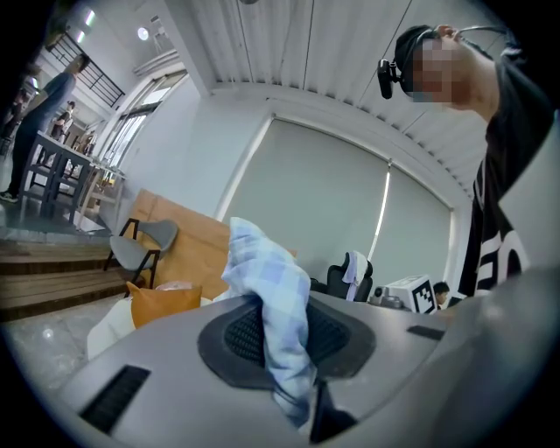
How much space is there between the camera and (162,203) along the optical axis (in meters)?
1.155

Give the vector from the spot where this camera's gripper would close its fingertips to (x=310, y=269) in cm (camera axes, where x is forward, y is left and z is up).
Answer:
(126.3, -29.4, -44.3)

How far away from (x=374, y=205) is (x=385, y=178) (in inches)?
18.39

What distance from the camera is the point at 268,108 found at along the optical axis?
1364mm

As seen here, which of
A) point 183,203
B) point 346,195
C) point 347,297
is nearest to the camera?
point 347,297

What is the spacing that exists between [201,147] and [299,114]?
4.265 feet

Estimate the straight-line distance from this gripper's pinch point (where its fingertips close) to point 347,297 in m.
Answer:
1.199

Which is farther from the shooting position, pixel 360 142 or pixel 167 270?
pixel 360 142

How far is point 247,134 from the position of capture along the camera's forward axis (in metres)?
1.310

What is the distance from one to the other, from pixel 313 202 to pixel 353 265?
76.2 cm

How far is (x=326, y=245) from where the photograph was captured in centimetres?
138.8

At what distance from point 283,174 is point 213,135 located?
38.89 inches

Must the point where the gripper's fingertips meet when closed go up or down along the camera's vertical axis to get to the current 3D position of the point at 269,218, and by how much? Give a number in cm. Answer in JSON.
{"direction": "up", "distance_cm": 11.8}

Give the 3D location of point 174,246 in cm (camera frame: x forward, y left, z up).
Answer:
(109.9, 107.9, -22.1)

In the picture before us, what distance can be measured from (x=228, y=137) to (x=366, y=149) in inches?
69.14

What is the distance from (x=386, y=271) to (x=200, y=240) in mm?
2117

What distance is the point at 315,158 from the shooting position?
1.467m

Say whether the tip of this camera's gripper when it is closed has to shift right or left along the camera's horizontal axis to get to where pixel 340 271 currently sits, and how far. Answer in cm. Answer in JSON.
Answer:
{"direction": "right", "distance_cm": 50.7}

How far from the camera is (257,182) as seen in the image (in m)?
1.425

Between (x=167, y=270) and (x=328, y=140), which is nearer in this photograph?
(x=167, y=270)

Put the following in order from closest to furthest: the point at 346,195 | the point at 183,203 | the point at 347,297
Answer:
the point at 347,297 < the point at 183,203 < the point at 346,195

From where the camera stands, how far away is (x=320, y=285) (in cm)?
129.1

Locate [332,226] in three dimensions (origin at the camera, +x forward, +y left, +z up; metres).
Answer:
(1.402, -0.548, -0.020)

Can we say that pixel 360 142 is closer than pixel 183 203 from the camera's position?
No

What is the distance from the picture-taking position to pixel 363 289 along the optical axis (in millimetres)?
1037

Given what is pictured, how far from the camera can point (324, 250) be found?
1.385 m

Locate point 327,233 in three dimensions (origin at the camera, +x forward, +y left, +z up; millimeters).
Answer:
(1397, -496, -97)
